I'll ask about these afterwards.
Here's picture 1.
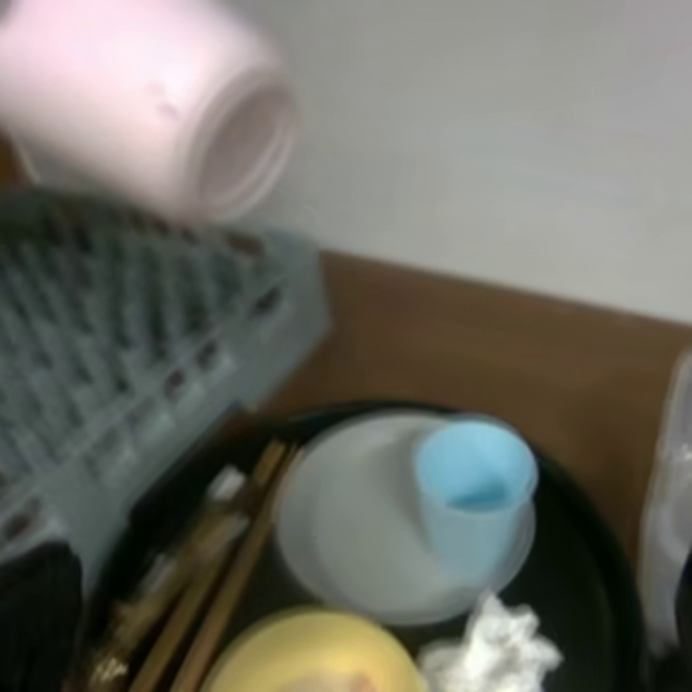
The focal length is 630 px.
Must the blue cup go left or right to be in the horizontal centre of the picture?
Left
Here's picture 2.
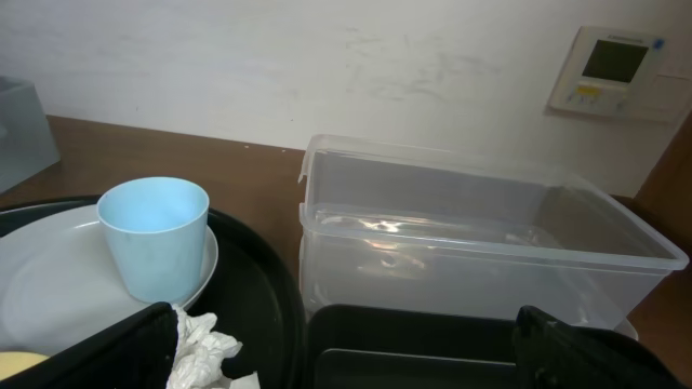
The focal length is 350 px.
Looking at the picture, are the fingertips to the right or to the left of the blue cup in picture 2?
Right
